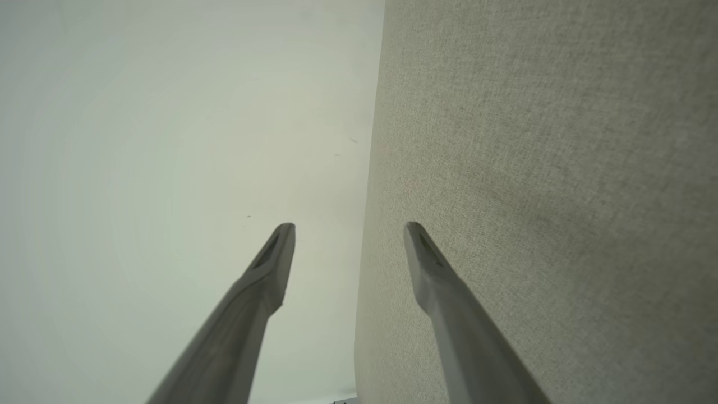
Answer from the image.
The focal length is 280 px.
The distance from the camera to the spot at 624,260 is 9.1 centimeters.
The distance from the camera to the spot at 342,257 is 74.2 centimeters.
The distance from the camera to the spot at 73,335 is 75.4 centimeters.
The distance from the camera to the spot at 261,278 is 8.1 centimeters.
